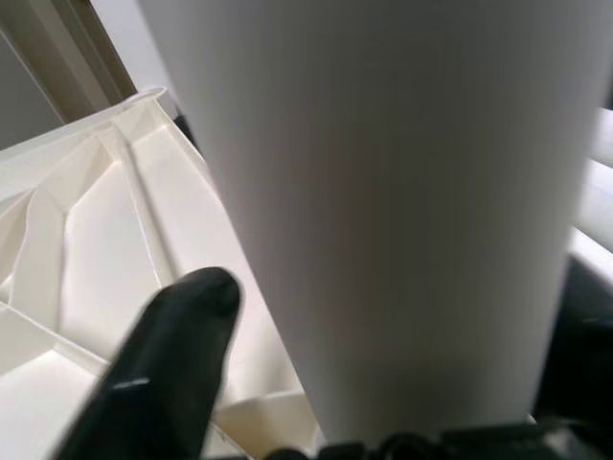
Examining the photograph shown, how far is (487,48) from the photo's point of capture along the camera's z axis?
4.9cm

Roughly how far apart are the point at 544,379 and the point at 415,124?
1.92 inches

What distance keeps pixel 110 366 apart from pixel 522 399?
0.237ft

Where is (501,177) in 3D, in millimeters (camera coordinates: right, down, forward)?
(30, -7, 61)

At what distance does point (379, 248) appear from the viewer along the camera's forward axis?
6.2cm

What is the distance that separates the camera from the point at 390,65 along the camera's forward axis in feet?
0.158

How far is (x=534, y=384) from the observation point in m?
0.067

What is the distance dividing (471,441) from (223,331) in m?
0.049

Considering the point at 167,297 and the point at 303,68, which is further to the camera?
the point at 167,297

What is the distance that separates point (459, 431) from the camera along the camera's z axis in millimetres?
55

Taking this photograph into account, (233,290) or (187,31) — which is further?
(233,290)

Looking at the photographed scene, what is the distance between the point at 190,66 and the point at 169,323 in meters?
0.043

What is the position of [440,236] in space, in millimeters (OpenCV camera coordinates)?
(21, 2, 62)

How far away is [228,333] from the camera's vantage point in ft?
0.271

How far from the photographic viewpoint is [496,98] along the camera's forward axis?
0.172ft

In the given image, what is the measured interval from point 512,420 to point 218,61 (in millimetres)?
78

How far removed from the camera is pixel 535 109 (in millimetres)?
57

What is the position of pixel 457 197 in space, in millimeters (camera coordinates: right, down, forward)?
(23, -4, 59)

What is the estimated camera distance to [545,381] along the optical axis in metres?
0.065

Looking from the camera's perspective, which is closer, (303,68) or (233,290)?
(303,68)

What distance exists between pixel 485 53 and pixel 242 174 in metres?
0.038
